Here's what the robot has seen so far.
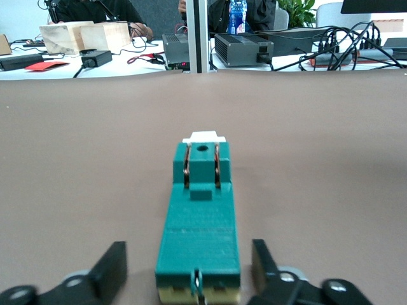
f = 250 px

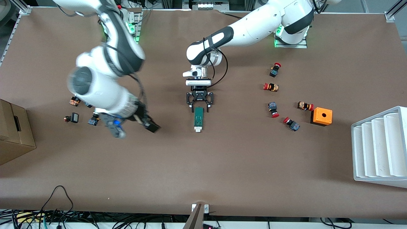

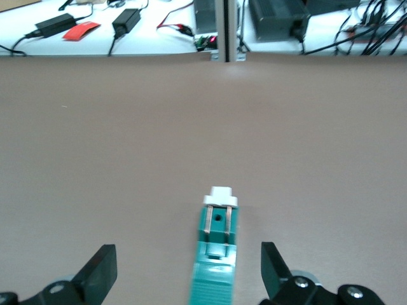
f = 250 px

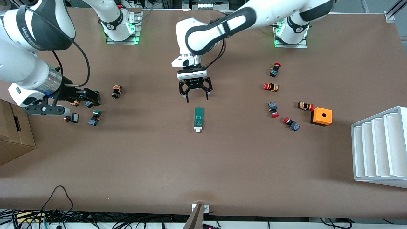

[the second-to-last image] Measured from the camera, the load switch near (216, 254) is 260 millimetres away.
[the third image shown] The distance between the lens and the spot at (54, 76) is 577 millimetres.
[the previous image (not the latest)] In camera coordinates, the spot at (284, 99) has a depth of 455 millimetres.
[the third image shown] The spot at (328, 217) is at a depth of 308 millimetres.
